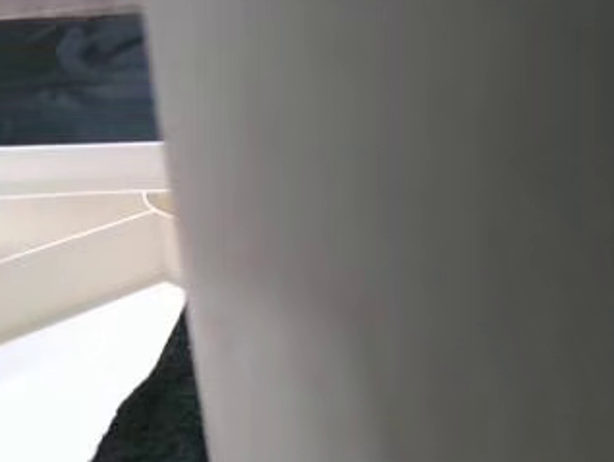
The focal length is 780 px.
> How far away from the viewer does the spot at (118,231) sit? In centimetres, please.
About 29 centimetres from the camera.
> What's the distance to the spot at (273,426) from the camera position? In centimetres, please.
It's 7 centimetres away.
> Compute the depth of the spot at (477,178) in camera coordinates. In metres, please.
Estimated at 0.05 metres.
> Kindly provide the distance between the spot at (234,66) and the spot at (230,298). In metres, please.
roughly 0.02 metres
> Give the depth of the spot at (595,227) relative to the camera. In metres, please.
I'd estimate 0.05 metres.
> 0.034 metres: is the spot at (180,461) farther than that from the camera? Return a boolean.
True
